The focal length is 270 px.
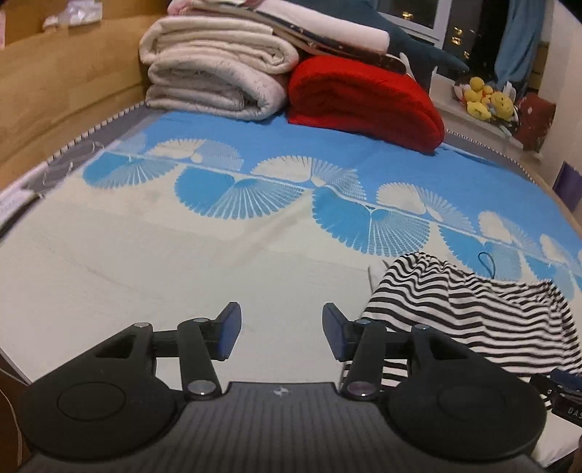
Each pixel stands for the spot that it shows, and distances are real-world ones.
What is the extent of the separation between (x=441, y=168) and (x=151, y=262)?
91.0 cm

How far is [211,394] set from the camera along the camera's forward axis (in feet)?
0.190

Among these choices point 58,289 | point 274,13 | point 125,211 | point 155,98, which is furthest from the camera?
point 155,98

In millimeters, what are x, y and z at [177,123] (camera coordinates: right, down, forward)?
(-351, -392, 779)

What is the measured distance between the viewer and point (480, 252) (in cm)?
50.5

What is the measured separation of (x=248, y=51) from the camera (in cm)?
74.3

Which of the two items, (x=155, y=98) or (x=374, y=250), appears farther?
(x=155, y=98)

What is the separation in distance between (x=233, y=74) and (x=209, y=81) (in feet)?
0.345

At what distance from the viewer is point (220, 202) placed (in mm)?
511

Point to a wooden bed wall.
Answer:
(55, 84)

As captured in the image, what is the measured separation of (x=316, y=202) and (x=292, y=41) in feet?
2.154

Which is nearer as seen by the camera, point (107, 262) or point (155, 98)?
point (107, 262)

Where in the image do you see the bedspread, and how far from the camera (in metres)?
(182, 255), 0.405 metres

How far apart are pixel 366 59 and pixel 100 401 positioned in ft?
3.418

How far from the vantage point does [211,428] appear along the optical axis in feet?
0.150

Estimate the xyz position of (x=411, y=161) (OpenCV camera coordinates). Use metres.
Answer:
(0.419, -0.267, 0.789)

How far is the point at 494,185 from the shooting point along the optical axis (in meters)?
0.797

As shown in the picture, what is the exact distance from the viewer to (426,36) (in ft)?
4.680

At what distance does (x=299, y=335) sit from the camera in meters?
0.333

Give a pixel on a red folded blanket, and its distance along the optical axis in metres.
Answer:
(364, 102), 0.766 metres
